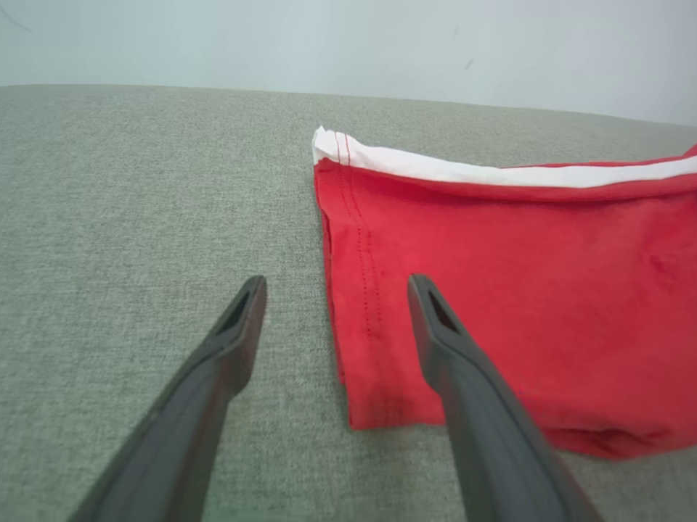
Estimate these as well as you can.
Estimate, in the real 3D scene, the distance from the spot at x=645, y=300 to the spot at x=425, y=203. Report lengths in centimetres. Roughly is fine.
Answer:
~11 cm
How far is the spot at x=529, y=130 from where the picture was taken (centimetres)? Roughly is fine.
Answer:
~30 cm
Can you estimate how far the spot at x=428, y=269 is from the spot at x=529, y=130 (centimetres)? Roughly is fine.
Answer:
~22 cm
